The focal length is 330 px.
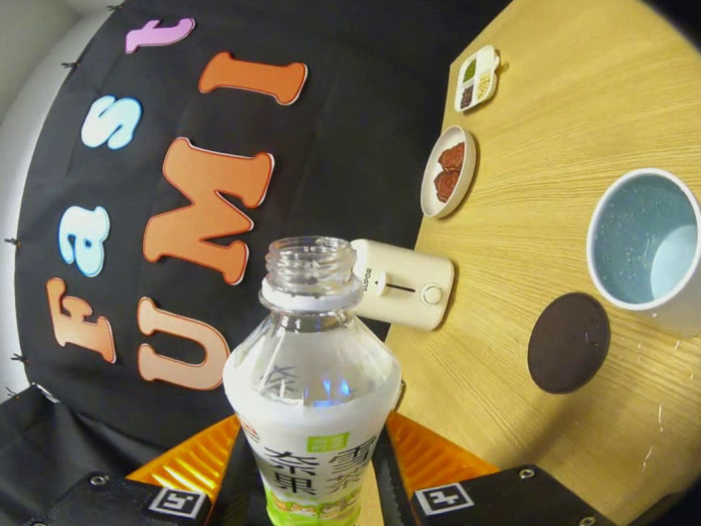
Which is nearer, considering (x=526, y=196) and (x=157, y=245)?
(x=526, y=196)

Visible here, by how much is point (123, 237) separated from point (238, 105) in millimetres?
508

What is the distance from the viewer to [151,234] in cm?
73.0

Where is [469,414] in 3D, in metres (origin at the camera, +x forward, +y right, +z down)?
(0.334, 0.149, 0.204)

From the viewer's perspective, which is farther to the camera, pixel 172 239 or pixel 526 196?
pixel 172 239

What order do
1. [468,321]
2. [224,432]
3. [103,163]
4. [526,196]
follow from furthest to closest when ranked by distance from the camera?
[103,163], [468,321], [526,196], [224,432]

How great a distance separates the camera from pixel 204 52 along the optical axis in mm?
694

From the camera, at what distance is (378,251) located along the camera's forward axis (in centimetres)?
47.3

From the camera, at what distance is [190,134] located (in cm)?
71.6

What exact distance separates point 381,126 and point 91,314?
3.365 feet

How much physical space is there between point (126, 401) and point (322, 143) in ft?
3.50

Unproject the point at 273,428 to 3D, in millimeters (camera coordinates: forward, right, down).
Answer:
(85, -22, 57)

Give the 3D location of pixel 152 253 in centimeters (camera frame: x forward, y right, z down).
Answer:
(73.5, -51.0, -3.4)

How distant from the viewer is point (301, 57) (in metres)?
0.72

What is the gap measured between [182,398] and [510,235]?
0.94m

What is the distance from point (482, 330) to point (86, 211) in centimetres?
103.4

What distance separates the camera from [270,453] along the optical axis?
9.4cm

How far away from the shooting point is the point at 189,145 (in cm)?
71.5

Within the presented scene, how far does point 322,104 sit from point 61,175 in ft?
2.84

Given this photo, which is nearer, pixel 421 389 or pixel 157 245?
pixel 421 389

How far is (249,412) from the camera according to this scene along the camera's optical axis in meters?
0.09

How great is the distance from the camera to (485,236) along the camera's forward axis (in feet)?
1.43

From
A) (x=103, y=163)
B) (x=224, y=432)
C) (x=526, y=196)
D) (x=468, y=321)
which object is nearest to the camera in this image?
(x=224, y=432)
